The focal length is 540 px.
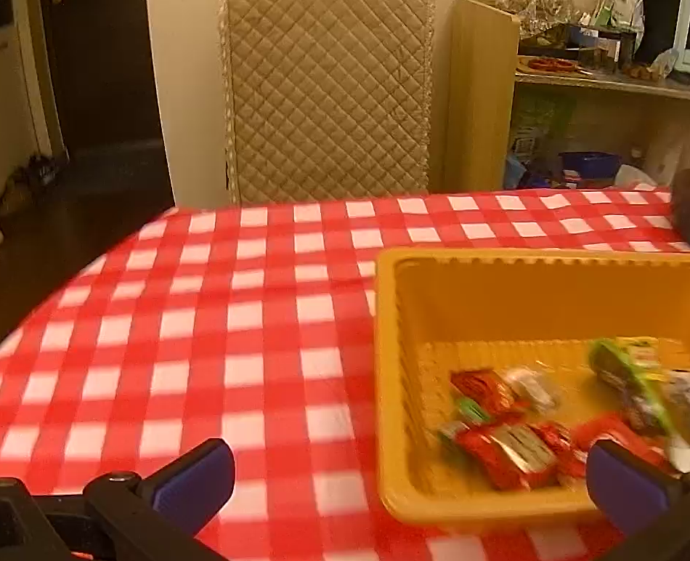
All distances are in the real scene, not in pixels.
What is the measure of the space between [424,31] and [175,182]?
29.66 inches

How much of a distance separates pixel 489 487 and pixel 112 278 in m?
0.374

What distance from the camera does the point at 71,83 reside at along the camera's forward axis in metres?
2.664

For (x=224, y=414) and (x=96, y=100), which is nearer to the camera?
(x=224, y=414)

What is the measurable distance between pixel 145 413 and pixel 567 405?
282mm

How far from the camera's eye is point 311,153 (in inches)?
43.63

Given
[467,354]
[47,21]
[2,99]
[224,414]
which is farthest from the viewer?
[47,21]

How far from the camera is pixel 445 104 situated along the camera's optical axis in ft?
4.242

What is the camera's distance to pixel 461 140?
1.216 metres

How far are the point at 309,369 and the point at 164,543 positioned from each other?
29.8 centimetres

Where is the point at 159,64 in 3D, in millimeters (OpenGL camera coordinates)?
(-467, 531, -1209)

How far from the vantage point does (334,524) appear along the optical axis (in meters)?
0.270

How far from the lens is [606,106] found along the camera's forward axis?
1.263 m

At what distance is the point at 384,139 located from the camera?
111.0 cm

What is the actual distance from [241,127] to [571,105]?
2.741 ft

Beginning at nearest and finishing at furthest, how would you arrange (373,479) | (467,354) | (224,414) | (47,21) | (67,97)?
(373,479), (224,414), (467,354), (47,21), (67,97)

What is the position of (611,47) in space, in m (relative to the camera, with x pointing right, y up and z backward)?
(0.530, 0.489, -0.941)

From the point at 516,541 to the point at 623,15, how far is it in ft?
4.029

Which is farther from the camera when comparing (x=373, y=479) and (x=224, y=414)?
(x=224, y=414)

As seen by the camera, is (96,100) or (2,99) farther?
(96,100)

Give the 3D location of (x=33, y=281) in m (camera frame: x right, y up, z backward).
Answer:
(-1.239, 0.013, -1.896)

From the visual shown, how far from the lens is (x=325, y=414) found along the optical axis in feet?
1.101

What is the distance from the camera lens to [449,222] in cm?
53.3
